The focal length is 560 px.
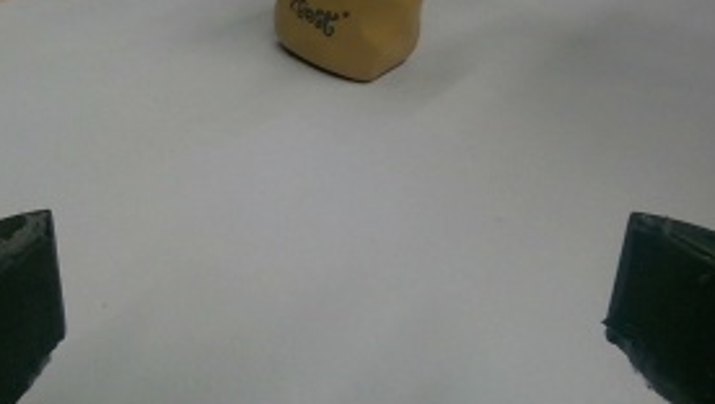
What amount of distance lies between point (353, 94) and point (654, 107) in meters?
0.180

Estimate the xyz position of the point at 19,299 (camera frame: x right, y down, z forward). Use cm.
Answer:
(-4.4, 1.3, 6.9)

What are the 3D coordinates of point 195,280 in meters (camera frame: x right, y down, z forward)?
(-0.059, 0.029, 0.201)

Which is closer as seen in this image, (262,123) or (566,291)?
(566,291)

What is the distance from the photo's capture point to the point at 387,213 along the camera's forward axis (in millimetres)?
245

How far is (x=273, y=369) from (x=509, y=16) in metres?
0.341

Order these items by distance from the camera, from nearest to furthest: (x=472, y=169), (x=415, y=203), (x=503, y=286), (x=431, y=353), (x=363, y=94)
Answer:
(x=431, y=353), (x=503, y=286), (x=415, y=203), (x=472, y=169), (x=363, y=94)

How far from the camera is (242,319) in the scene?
0.192m

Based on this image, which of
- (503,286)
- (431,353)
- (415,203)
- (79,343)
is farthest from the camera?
(415,203)

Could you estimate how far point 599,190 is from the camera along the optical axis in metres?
0.282

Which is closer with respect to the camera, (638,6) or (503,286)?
(503,286)

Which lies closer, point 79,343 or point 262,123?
point 79,343

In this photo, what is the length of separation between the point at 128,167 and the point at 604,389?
0.203 m

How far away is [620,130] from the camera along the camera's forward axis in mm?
327

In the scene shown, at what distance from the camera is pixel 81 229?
0.209m

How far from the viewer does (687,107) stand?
35.9 cm

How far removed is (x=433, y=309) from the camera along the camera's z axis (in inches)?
8.27

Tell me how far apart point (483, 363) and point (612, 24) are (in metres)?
0.341

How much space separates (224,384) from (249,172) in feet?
0.346

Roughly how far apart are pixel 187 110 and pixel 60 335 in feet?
0.705

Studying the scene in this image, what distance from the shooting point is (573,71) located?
37.3 cm

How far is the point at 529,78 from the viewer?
0.357 m

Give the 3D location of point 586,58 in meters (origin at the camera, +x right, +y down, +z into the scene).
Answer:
(0.150, -0.095, 0.391)
